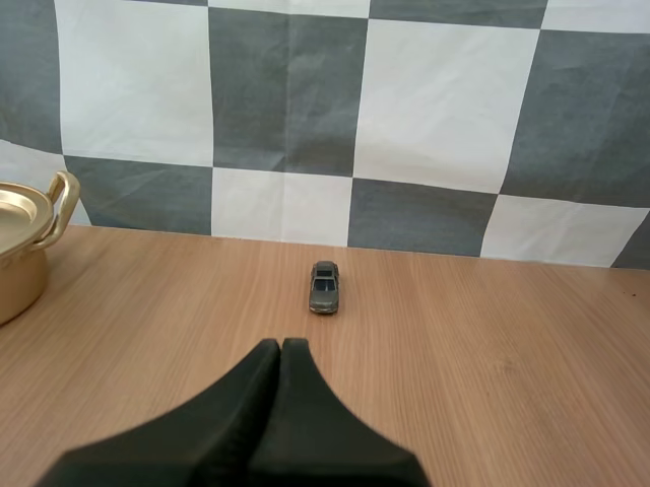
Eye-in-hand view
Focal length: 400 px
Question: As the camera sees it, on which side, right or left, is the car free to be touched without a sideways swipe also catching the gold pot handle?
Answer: Right

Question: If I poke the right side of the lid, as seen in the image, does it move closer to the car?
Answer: No

